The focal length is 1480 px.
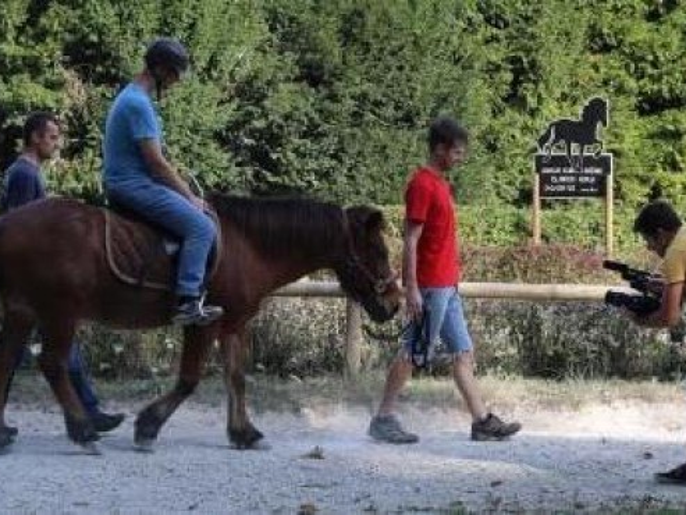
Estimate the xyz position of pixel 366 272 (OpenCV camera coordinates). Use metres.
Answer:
(0.15, 0.09, 9.33)

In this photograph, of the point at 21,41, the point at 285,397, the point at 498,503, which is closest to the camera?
the point at 498,503

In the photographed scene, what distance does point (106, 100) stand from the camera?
2436 cm

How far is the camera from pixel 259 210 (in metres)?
9.09

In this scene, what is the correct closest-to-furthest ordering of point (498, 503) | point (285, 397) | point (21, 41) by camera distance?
point (498, 503) < point (285, 397) < point (21, 41)

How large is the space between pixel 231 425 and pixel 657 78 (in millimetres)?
22827

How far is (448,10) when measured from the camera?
2698 cm

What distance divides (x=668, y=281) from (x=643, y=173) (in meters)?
22.8

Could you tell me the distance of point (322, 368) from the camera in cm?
1148

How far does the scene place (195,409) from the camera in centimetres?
1029

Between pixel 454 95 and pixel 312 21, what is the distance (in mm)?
2833

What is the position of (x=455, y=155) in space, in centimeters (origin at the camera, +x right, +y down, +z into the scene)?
(70, -63, 917)

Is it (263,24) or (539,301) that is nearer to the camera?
(539,301)

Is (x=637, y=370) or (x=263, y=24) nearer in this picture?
(x=637, y=370)

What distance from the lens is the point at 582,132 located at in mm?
23077

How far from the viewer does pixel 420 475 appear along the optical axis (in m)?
8.21

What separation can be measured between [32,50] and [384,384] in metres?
15.8

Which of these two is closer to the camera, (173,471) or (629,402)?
(173,471)

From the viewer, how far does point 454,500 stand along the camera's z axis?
7.49 meters

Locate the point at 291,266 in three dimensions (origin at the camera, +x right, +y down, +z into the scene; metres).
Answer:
(-0.32, 0.06, 9.18)

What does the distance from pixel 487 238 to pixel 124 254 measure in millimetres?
16789

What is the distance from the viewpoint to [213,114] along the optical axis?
79.8 feet

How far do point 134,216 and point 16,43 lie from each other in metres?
16.8
